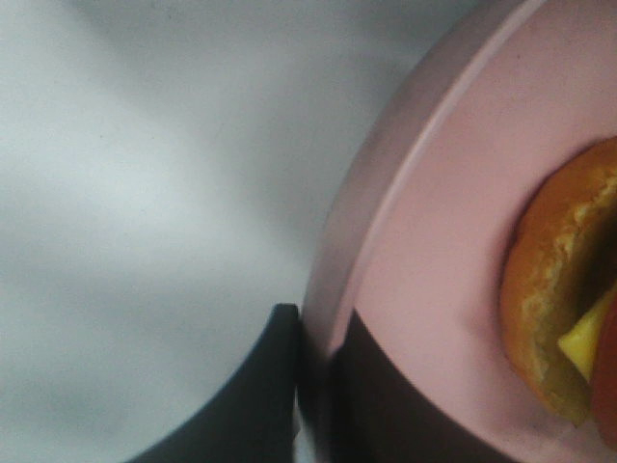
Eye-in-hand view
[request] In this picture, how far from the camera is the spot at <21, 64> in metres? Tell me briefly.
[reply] Estimated at 0.177 meters.
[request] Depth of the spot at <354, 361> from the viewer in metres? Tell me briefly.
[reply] Roughly 0.088 meters from the viewpoint.
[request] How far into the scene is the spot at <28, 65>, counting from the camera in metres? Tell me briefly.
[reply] Close to 0.178 meters.
